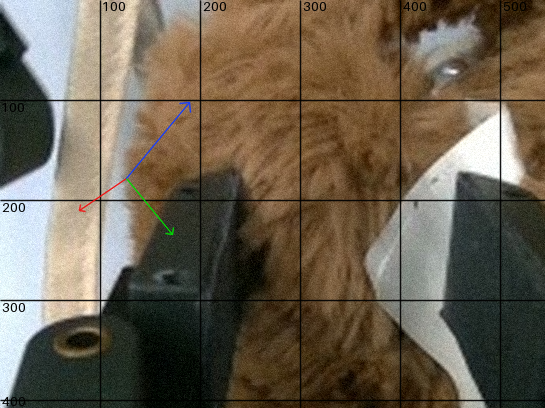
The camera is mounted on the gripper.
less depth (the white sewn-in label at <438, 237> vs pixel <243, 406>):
The white sewn-in label at <438, 237>
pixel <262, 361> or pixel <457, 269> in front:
Pixel <457, 269>
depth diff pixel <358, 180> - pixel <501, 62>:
-2.8 cm
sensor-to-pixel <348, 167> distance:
10.1 cm
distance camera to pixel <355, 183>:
10.2 cm
